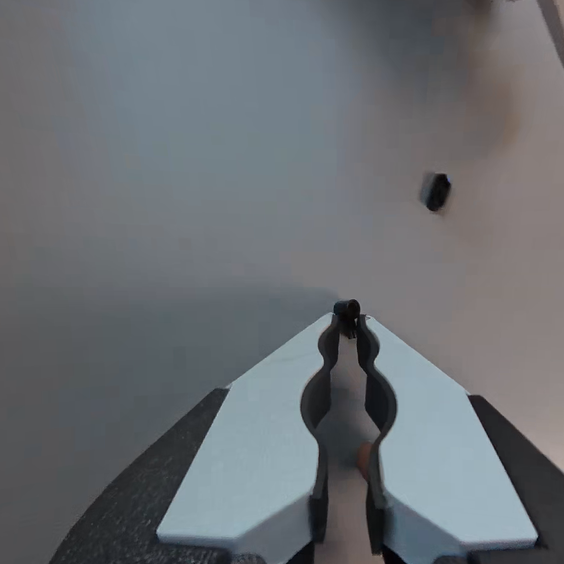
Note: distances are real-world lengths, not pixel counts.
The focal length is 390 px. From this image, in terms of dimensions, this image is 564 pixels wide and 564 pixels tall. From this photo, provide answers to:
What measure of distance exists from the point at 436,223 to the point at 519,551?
136 mm

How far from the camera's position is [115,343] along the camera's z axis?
0.527ft

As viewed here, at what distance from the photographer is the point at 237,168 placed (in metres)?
0.177

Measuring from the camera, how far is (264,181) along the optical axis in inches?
6.87

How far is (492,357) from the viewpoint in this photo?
0.145m

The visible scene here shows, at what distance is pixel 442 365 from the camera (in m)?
0.146

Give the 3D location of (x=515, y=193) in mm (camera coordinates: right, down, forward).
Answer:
(104, -38, 164)

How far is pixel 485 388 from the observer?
14.2cm

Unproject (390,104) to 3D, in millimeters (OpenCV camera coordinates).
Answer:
(50, -75, 180)

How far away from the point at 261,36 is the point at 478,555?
0.206 m

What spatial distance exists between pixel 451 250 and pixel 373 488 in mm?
120

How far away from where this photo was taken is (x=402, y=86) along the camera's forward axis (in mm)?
182

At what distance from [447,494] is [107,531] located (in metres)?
0.058

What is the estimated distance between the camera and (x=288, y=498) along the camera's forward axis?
6.4 cm
